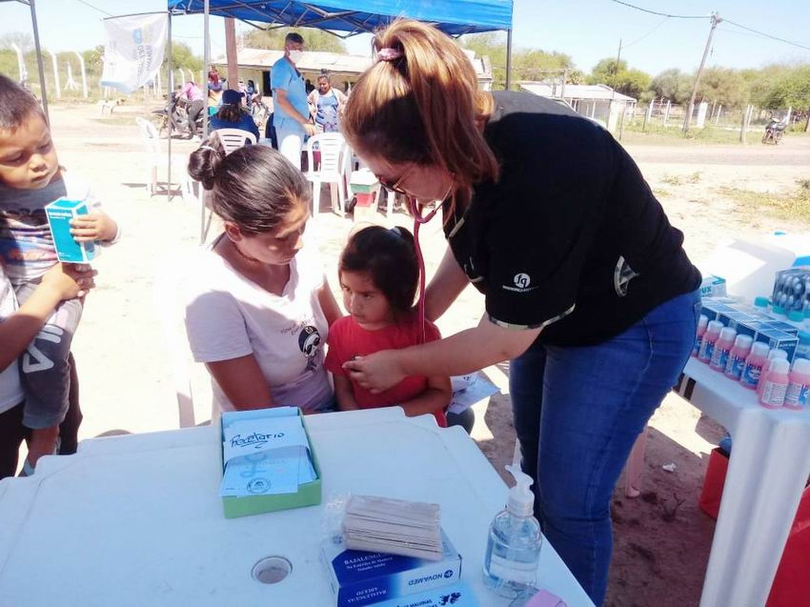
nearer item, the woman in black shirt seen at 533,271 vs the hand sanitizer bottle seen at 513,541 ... hand sanitizer bottle
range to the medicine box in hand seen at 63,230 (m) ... 1.5
